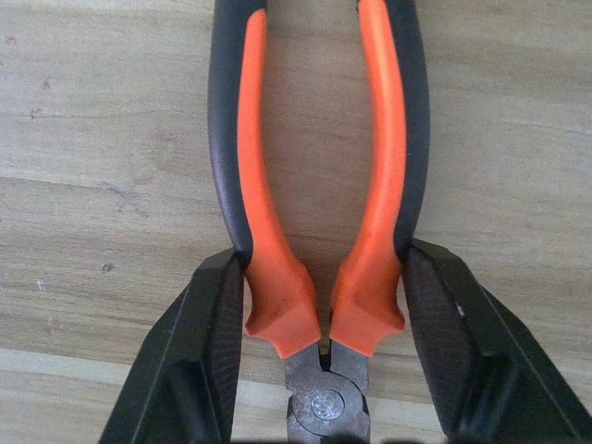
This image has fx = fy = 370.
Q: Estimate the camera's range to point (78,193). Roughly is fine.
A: 11 cm
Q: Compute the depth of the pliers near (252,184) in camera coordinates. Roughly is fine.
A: 9 cm
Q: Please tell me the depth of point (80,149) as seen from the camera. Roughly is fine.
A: 11 cm
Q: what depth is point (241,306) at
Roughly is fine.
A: 9 cm
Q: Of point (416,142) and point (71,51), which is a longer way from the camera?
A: Point (71,51)
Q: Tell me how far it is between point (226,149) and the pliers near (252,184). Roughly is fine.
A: 1 cm
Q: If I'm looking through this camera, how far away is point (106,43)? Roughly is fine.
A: 10 cm
